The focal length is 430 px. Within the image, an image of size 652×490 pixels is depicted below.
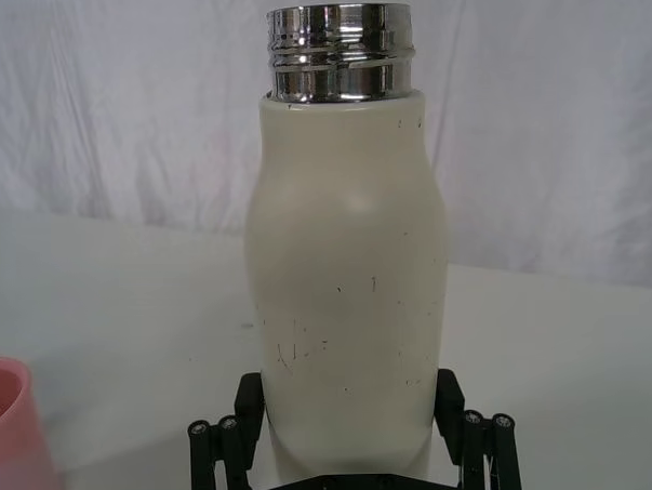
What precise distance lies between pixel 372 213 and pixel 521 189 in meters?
0.396

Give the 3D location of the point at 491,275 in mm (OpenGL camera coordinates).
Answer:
(169, -31, -431)

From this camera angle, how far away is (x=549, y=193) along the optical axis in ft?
1.462

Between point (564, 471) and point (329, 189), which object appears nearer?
point (329, 189)

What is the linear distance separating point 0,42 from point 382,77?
2.480 feet

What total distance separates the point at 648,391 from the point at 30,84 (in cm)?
82.6

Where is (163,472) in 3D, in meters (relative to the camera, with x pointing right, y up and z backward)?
(-0.093, -0.131, -0.244)

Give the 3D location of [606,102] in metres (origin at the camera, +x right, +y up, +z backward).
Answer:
(0.265, 0.135, -0.397)

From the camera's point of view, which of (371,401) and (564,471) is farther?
(564,471)

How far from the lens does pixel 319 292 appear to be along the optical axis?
0.121m

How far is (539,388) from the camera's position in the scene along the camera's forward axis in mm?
287

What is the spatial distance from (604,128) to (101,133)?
646 mm

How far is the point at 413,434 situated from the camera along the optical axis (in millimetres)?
148

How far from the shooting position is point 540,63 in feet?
1.322

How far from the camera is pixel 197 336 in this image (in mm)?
361

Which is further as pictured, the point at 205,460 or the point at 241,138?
the point at 241,138

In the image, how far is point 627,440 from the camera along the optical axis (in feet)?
0.805

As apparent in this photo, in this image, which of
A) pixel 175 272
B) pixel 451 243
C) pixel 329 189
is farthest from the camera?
pixel 451 243

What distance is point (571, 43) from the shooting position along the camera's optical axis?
0.388 meters

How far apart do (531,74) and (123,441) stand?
45.9 centimetres

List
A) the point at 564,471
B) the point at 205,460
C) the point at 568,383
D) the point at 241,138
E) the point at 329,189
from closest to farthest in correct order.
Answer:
the point at 329,189 < the point at 205,460 < the point at 564,471 < the point at 568,383 < the point at 241,138

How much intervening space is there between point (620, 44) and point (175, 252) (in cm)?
50.3

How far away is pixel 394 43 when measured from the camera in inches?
4.64
